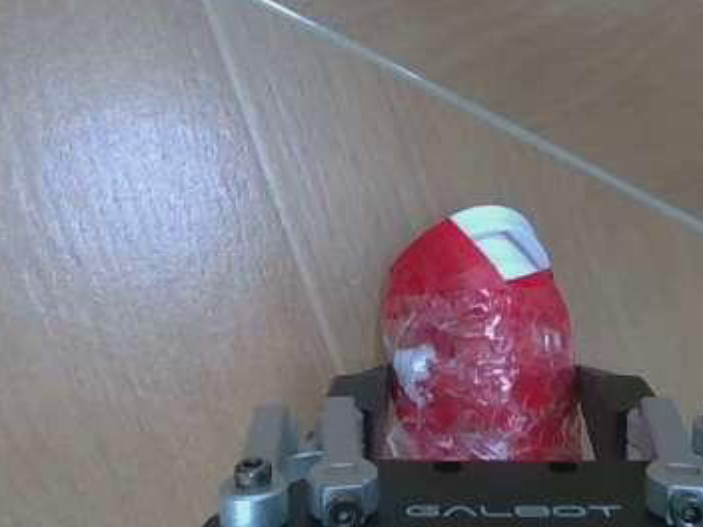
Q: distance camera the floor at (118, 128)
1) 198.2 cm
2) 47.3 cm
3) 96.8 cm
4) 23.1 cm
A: 4
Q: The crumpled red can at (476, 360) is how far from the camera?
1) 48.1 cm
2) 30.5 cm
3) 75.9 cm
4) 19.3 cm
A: 4
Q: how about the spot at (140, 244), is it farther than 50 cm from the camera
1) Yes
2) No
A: 2
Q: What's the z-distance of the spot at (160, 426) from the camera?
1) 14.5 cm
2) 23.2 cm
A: 2
